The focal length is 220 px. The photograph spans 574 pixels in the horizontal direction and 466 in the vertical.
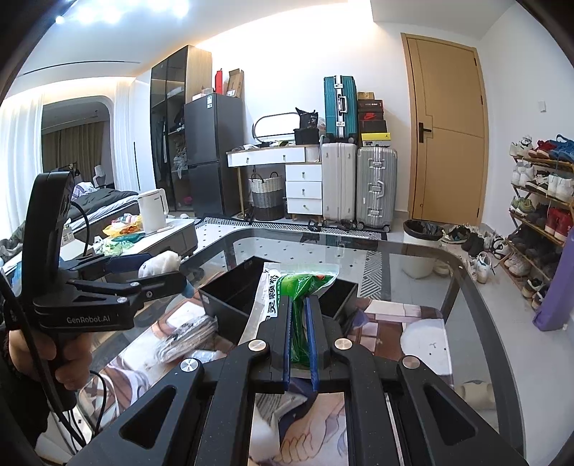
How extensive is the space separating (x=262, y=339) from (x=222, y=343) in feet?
0.722

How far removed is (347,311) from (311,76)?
8.232 ft

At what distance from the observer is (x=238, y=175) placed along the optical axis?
230.2cm

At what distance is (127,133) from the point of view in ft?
7.534

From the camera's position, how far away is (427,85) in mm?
1493

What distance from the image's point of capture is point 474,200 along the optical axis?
5.959ft

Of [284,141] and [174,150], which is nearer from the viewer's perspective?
[284,141]

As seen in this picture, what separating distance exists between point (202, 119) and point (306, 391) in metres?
2.547

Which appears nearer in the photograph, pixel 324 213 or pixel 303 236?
pixel 303 236

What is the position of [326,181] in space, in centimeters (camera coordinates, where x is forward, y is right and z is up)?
(186.6, 24.9, 58.4)

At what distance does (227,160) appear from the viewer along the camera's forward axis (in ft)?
7.153

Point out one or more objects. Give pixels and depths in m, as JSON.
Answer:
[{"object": "black box", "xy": [230, 290], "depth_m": 0.326}, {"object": "plush toy", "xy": [161, 264], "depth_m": 0.157}]

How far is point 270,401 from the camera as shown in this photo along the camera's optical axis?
18.3 cm

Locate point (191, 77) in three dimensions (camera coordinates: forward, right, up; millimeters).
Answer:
(1837, -1293, 2076)

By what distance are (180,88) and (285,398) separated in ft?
10.273

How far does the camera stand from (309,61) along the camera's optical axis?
1761 millimetres

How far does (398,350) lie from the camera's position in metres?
0.250

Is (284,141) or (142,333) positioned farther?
(284,141)
